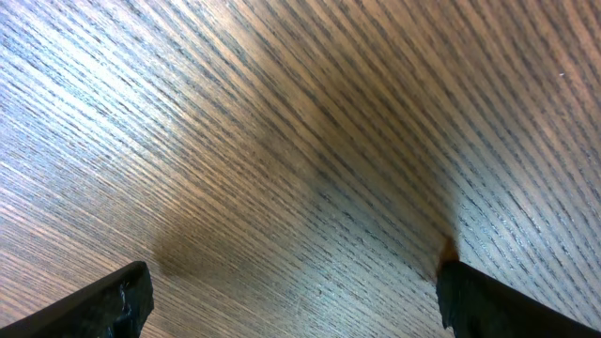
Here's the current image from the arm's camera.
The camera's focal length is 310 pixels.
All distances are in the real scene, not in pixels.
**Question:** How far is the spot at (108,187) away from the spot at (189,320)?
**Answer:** 0.061 meters

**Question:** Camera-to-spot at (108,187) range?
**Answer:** 0.090 meters

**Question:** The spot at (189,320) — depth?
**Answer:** 0.117 meters

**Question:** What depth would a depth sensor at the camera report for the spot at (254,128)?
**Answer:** 0.079 meters

